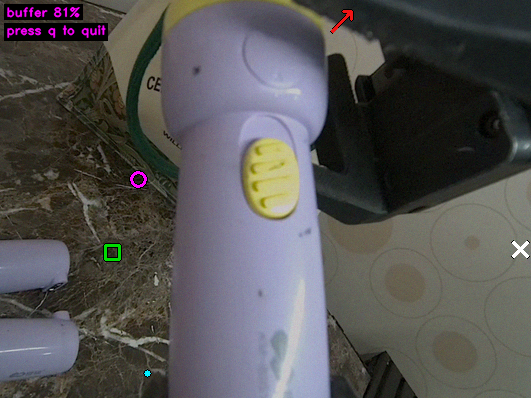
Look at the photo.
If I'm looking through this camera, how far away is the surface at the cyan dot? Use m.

~0.326 m

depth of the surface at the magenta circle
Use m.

~0.452 m

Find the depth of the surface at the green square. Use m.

~0.368 m

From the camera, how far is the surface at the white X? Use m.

~0.519 m

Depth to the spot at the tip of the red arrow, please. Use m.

~0.068 m

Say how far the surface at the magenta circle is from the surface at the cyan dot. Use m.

~0.214 m

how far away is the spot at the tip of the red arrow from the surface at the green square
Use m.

~0.354 m

